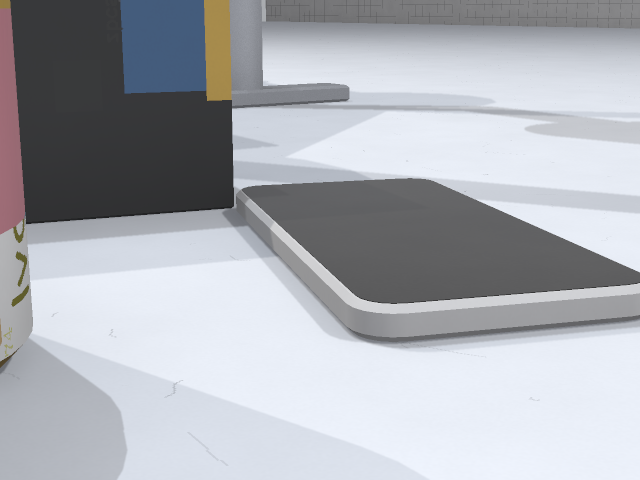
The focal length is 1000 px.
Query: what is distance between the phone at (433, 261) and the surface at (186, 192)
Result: 12.3 centimetres
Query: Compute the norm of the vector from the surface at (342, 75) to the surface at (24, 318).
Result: 85.2 centimetres
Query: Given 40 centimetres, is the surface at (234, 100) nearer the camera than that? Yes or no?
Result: No
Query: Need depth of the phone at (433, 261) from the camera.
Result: 23.6 centimetres
